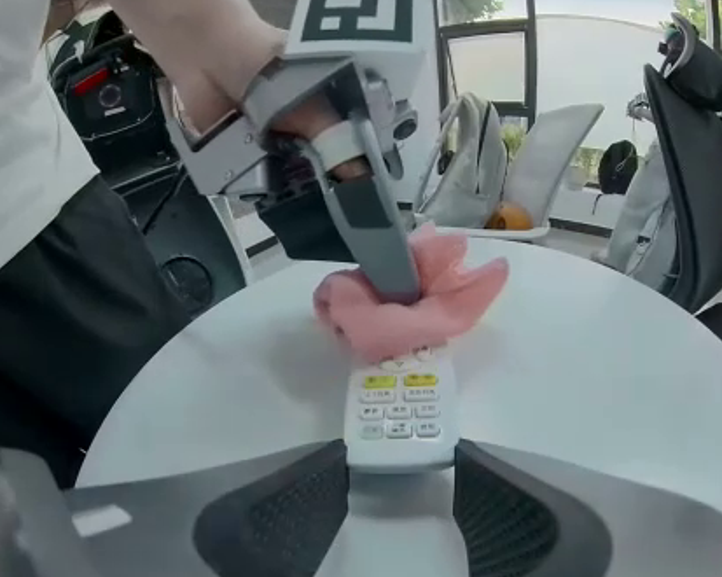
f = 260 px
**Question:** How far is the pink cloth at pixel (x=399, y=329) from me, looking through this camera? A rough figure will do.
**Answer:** about 5 inches

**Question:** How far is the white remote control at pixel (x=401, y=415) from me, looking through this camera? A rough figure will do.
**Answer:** about 4 inches

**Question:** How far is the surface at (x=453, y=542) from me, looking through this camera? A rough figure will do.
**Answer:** about 3 inches

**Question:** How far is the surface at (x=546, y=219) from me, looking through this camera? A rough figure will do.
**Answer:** about 21 inches

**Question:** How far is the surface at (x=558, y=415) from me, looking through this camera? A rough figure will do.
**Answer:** about 4 inches

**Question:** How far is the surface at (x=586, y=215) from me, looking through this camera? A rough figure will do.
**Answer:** about 75 inches

